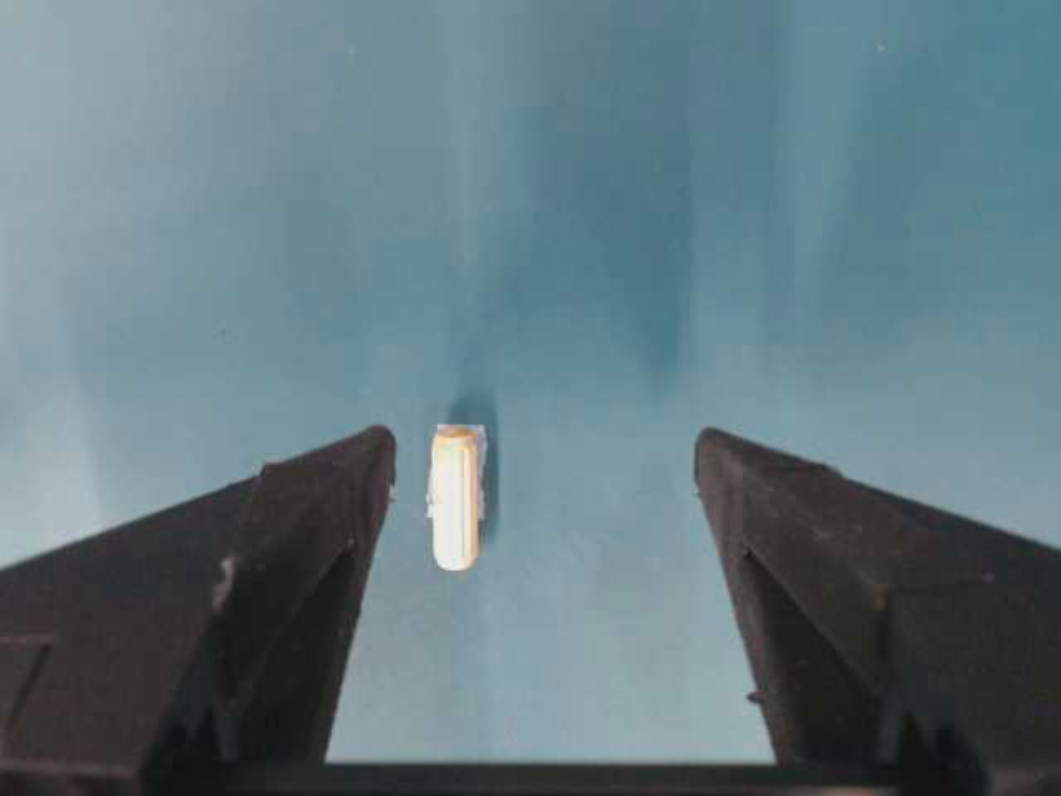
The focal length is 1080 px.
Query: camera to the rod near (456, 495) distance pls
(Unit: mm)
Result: approx. 172 millimeters
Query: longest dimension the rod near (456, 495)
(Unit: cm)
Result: approx. 2.4 centimeters
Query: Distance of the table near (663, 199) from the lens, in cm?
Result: approx. 16.7 centimeters
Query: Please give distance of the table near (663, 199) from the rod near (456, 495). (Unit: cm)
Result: approx. 5.7 centimeters
